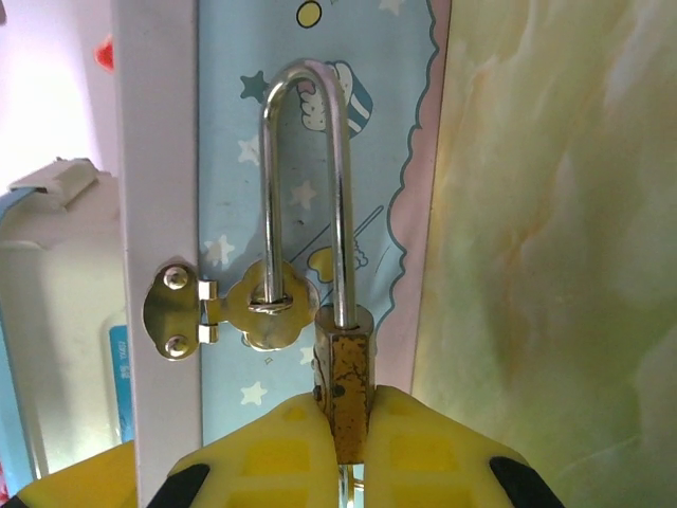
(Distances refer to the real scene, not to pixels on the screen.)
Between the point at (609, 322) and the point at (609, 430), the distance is 0.016 meters.
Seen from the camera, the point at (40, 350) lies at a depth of 0.242 meters.
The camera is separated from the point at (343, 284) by 0.082 meters.
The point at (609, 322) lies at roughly 0.062 meters from the camera.
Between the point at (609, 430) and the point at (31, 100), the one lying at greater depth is the point at (31, 100).
